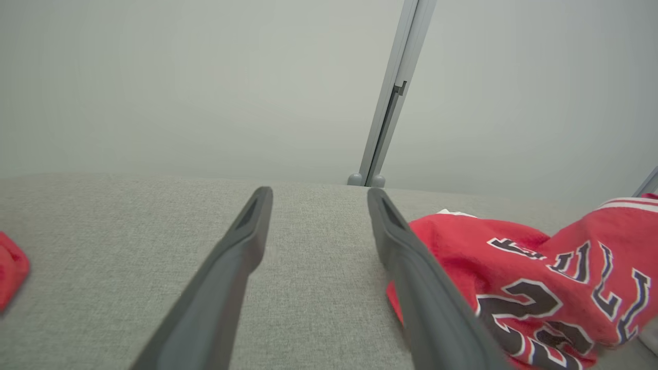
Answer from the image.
How far is the spot at <306, 260> from where the picture was taken? Use a full sentence.
=> The camera's distance to the spot at <306, 260> comes out to 0.246 m.
Is the distance from the camera to the spot at <216, 334> greater than the distance to the spot at <364, 357>?
=> nope
Give the depth of the spot at <324, 314> relative to the camera. Use a full sentence.
=> Relative to the camera, the spot at <324, 314> sits at a depth of 0.200 m.
Next: the spot at <315, 30> or the spot at <373, 331>, which is closer to the camera? Use a full sentence.
=> Between the spot at <315, 30> and the spot at <373, 331>, the lens is nearest to the spot at <373, 331>.
